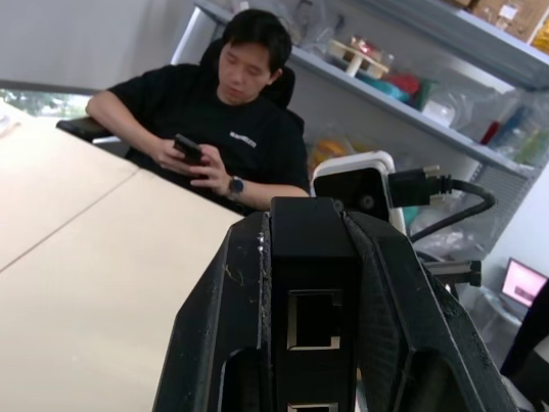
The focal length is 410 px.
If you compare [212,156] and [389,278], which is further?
[212,156]

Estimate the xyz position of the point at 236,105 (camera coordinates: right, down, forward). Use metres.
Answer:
(-0.107, -0.285, 1.142)

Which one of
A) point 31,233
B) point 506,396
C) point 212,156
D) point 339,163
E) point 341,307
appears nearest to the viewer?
point 506,396

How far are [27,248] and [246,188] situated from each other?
671mm

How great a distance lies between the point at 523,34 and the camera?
1.376 m

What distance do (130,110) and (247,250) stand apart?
3.466ft

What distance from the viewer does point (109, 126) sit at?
96.8 centimetres

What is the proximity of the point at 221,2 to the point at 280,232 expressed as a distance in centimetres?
158.8

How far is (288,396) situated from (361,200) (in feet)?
0.531

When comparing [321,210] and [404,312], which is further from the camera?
[321,210]

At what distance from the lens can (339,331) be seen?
0.080m

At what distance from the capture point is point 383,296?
0.065 meters

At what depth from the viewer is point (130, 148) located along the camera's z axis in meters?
0.991

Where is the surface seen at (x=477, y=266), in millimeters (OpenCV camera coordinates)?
(99, 29, 197)

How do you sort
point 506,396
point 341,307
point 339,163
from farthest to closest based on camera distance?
point 339,163 > point 341,307 > point 506,396

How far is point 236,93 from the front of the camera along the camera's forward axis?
111.1 centimetres

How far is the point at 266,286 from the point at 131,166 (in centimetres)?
67.1

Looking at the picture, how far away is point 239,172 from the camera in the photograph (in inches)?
43.95

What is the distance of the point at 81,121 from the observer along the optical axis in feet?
3.003

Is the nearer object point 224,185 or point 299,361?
point 299,361

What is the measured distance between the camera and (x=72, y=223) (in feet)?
1.530

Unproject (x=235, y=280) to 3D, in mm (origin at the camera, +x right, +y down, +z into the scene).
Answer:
(-6, 12, 67)

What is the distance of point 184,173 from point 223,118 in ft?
0.801
